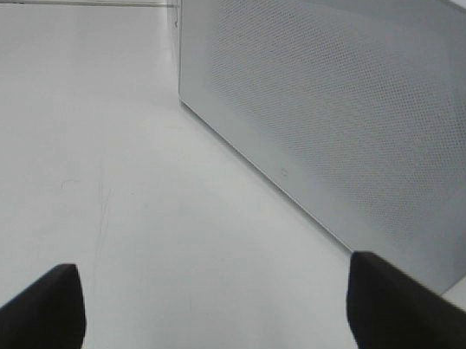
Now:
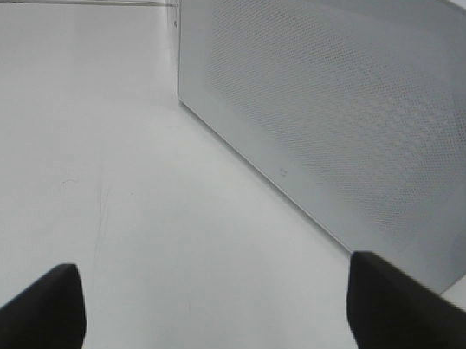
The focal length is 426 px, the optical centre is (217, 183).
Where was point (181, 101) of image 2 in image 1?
[182, 102]
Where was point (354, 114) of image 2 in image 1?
[355, 114]
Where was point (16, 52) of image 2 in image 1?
[17, 52]
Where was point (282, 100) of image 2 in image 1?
[283, 100]
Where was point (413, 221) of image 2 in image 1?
[414, 221]
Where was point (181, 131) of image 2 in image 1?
[182, 131]
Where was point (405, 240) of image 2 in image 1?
[406, 240]
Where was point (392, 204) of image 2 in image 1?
[393, 204]
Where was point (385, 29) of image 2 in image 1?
[386, 28]
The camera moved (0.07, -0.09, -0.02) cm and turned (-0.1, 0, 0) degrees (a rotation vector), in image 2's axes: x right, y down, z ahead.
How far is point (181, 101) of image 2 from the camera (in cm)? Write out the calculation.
Same point in image 1: (182, 102)
Lens distortion: small
With the camera's turn undone = (182, 102) rotated by (0.1, 0, 0) degrees = (182, 101)
Disparity in x = 182 - 181 = 1 px, too small to triangulate
Depth ≈ 55.2 cm
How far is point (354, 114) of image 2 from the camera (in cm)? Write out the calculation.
Same point in image 1: (355, 114)
Lens distortion: small
With the camera's turn undone = (355, 114) rotated by (0.1, 0, 0) degrees = (355, 113)
Disparity in x = 355 - 354 = 1 px, too small to triangulate
Depth ≈ 33.2 cm
